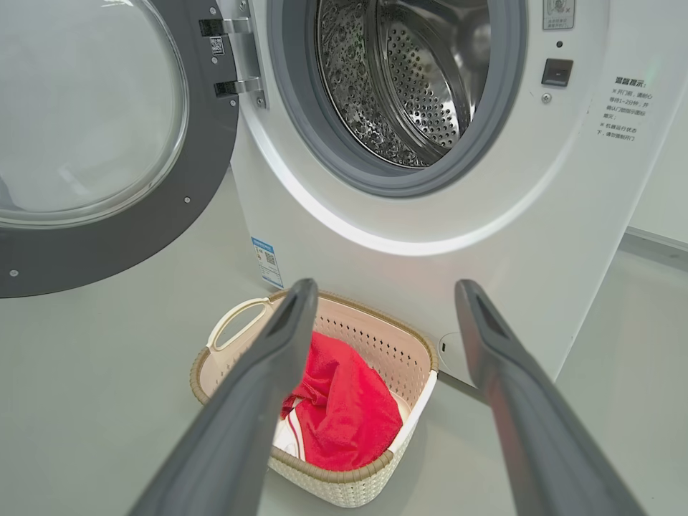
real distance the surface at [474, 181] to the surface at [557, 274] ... 13.4 centimeters
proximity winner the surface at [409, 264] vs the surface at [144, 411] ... the surface at [409, 264]
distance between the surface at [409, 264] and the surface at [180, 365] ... 44.9 centimeters
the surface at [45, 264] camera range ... 42.0 centimeters
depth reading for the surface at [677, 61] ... 23.3 centimeters
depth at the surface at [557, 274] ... 35.5 centimeters
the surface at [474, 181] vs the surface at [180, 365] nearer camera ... the surface at [474, 181]
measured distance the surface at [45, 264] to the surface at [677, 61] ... 62.6 centimeters
